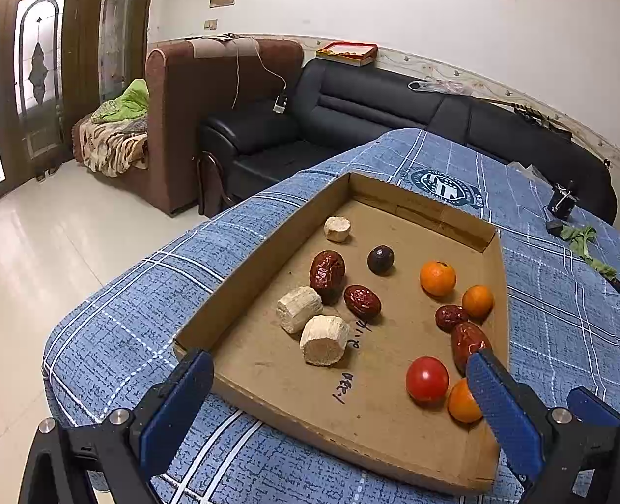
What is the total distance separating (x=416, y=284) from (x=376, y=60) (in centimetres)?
168.6

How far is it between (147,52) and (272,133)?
2470mm

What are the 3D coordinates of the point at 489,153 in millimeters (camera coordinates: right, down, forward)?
(809, -463, 1158)

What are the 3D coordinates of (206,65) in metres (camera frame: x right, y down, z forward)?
(-0.508, -0.874, 1.171)

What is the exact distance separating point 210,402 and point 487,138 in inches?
56.87

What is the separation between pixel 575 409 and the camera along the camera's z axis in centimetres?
11.0

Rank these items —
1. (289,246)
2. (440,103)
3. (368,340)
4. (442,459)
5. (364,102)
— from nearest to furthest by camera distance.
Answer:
1. (442,459)
2. (368,340)
3. (289,246)
4. (440,103)
5. (364,102)

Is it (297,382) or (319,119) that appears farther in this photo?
(319,119)

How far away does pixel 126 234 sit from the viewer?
1.441 m

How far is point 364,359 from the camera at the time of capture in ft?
0.675

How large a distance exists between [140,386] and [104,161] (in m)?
2.067

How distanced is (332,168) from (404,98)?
1.126 m

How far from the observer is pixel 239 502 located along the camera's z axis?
0.365ft

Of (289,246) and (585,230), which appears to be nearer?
(289,246)

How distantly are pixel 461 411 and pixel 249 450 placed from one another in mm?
135

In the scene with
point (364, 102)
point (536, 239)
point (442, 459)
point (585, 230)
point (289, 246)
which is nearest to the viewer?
point (442, 459)

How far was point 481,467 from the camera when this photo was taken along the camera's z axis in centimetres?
12.4

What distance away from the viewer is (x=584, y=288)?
0.291 metres

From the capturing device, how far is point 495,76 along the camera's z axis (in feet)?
3.795

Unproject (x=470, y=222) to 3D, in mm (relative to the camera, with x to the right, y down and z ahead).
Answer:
(193, -37, 328)

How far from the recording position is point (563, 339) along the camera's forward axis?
23.5cm

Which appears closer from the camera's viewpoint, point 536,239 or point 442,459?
point 442,459

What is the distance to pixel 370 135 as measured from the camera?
1.365 meters
